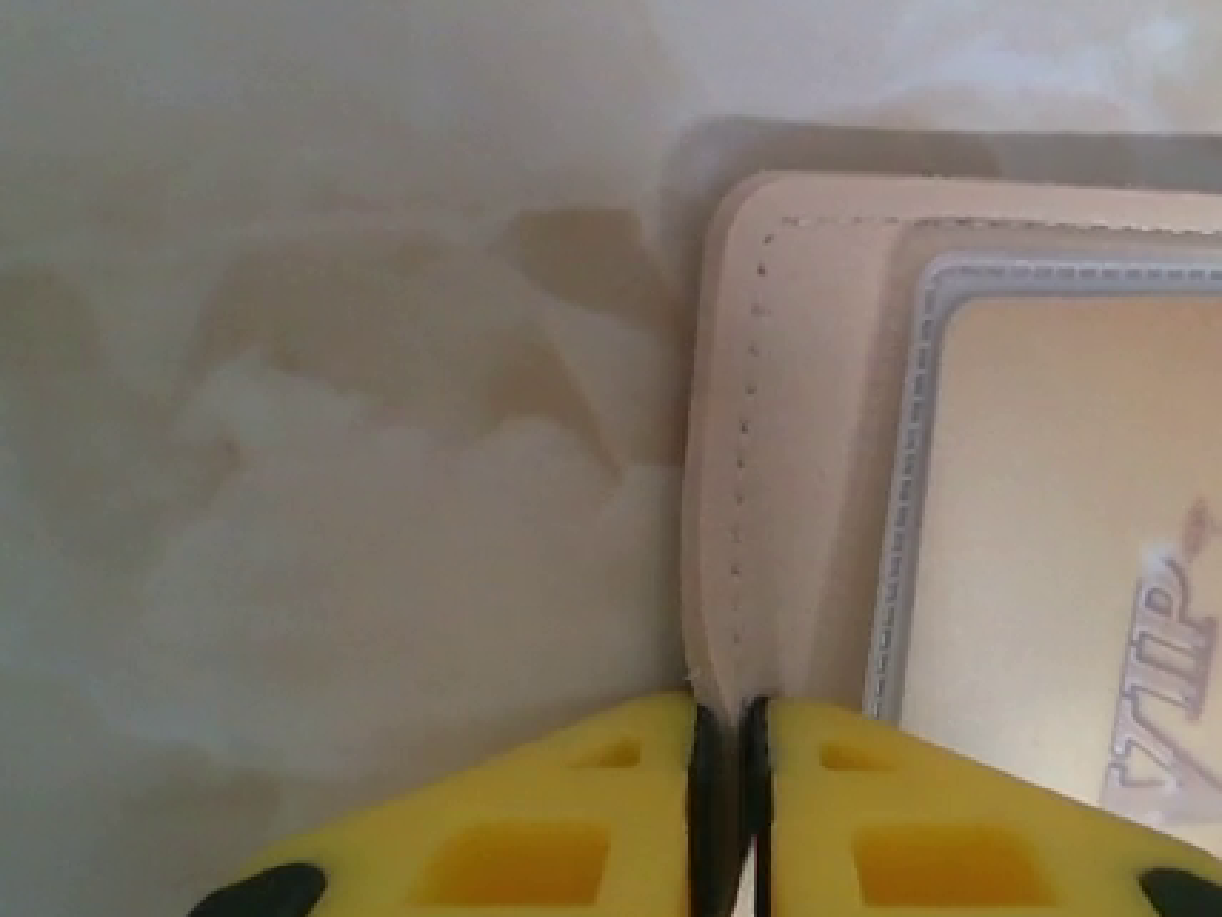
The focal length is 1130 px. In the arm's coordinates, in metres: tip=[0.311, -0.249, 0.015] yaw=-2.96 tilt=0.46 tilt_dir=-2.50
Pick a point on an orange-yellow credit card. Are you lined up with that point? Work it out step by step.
Orange-yellow credit card: at (1172, 501)
Going straight down, the gripper lands at: (731, 748)
Offset right in the picture ~ 0.044 m
Offset up in the picture ~ 0.016 m
Picture right, in the arm's axes = (cos(yaw), sin(yaw)) = (cos(-2.96), sin(-2.96)) = (-0.984, -0.181)
Picture up, in the arm's axes = (-sin(yaw), cos(yaw)) = (0.181, -0.984)
Move = offset right * picture right + offset up * picture up = 0.044 * (-0.984, -0.181) + 0.016 * (0.181, -0.984) = (-0.040, -0.024) m
New position = tip + move = (0.311, -0.249) + (-0.040, -0.024) = (0.271, -0.273) m
Distance to move = sqrt((-0.040)**2 + (-0.024)**2) = 0.047 m
Lined up (within 0.02 m)? 0.047 >= 0.02, so no
